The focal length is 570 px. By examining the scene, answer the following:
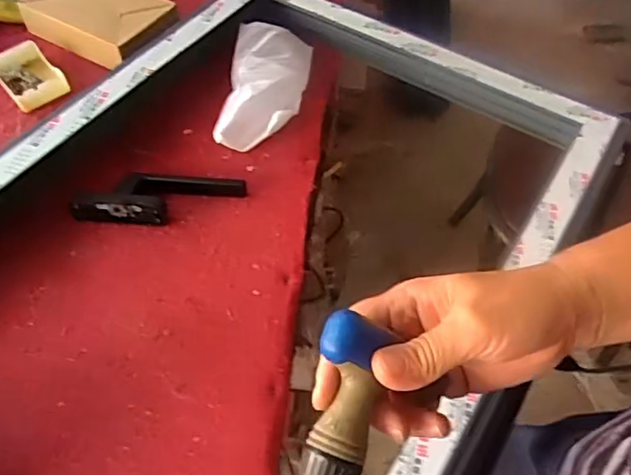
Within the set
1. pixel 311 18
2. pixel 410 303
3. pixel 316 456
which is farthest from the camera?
pixel 311 18

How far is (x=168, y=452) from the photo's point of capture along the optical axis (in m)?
0.474

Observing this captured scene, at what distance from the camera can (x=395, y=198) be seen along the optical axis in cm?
167.7

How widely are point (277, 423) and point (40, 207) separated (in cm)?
34.1

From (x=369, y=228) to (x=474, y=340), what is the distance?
137.3cm

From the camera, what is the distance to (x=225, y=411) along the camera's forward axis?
1.625 ft

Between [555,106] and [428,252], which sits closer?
[555,106]

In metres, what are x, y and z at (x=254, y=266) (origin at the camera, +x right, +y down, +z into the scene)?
(-0.063, 0.029, 0.581)

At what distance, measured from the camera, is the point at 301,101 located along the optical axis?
718 millimetres

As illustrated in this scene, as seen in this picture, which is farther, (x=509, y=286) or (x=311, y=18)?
(x=311, y=18)

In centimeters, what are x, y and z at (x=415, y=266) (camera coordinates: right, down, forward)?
(29.9, 8.6, 170.1)

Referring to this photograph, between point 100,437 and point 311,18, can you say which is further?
point 311,18

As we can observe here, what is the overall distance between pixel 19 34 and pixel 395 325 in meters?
0.772

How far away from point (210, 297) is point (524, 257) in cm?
30.3

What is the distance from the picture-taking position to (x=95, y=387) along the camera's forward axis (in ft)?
1.659

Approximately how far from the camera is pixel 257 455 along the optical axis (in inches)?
18.74

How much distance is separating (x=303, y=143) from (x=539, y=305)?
0.452 meters

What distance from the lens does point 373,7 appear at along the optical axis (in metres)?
2.352

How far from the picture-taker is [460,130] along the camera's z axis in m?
1.733

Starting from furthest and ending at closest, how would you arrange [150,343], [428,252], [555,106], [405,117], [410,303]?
[405,117] > [428,252] > [555,106] > [150,343] > [410,303]

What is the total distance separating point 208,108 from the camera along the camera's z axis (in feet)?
2.334

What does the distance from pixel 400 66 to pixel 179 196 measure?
0.347m

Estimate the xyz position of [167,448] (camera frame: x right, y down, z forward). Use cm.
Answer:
(-12.3, 17.6, 47.6)
